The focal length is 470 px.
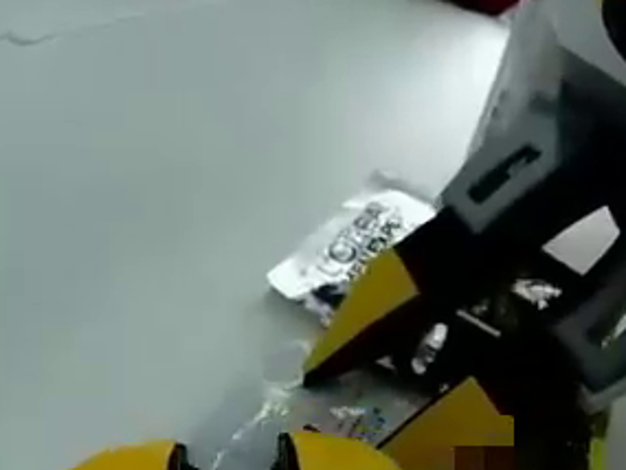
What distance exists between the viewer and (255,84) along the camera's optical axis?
32.2cm

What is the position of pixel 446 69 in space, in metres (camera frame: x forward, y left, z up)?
(0.476, -0.153, 0.178)

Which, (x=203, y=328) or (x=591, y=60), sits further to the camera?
(x=203, y=328)

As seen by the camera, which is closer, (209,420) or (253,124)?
(209,420)

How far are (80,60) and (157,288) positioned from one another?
0.789 feet

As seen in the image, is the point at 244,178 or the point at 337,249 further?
the point at 244,178

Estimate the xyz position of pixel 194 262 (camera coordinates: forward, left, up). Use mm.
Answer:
(177, 46, -11)

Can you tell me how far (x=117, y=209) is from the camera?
0.189 metres

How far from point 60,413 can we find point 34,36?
36.1 centimetres

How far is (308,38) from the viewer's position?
0.446 m

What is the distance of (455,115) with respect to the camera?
1.209 feet

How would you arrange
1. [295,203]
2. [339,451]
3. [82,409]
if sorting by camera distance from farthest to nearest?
[295,203], [82,409], [339,451]

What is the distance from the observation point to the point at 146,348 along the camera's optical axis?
14.3 centimetres

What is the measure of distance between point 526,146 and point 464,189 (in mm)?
26

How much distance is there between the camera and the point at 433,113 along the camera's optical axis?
359 millimetres

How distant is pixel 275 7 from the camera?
531 millimetres

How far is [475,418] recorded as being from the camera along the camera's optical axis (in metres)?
0.107

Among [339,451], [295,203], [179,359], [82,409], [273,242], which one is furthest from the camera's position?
[295,203]

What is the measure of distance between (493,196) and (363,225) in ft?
0.289

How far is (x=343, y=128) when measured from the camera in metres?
0.297

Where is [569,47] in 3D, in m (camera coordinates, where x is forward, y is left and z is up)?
(0.111, -0.077, 0.052)

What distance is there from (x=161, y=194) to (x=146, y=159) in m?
0.031

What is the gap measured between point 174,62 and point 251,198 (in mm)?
177
